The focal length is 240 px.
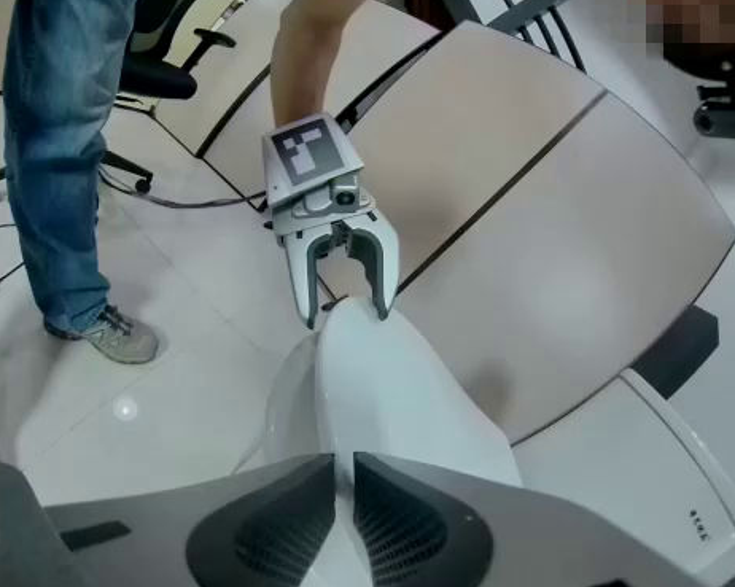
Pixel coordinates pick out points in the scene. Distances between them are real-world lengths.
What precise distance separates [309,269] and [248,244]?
1076mm

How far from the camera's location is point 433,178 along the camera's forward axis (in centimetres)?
111.1

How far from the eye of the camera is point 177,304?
0.579 metres

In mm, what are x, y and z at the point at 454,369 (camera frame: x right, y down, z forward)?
(397, 336, 1025)

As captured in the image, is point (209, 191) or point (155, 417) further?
point (209, 191)

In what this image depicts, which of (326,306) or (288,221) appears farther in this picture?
(326,306)

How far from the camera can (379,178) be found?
4.074 feet

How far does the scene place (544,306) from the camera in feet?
2.852

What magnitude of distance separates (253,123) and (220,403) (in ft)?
5.812

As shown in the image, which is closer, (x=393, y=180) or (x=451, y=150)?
(x=451, y=150)

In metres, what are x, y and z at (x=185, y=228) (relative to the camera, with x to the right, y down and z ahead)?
(-0.750, -0.300, 0.848)

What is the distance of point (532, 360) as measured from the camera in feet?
2.870

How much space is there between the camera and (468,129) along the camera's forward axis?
1032 millimetres

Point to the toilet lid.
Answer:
[392,392]

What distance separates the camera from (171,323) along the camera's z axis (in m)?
0.520

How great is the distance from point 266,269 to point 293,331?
0.378 metres

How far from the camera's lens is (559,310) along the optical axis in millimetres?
840

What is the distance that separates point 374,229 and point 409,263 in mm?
934
